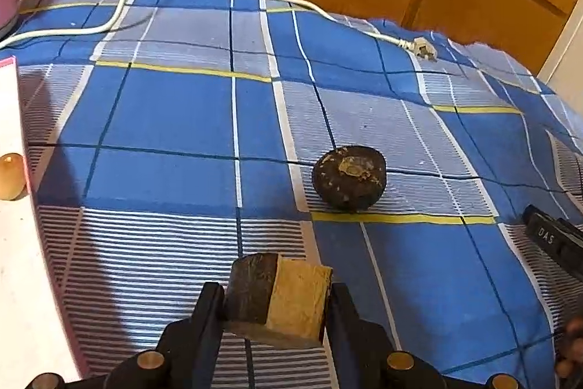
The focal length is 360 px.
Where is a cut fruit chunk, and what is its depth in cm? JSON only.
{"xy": [281, 307], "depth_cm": 9.8}
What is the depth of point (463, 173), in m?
0.291
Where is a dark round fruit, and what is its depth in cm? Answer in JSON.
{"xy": [350, 180], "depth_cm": 21.9}
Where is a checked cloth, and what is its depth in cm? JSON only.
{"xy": [172, 118], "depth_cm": 25.8}
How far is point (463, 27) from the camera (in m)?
0.529
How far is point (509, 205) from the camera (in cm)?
27.8
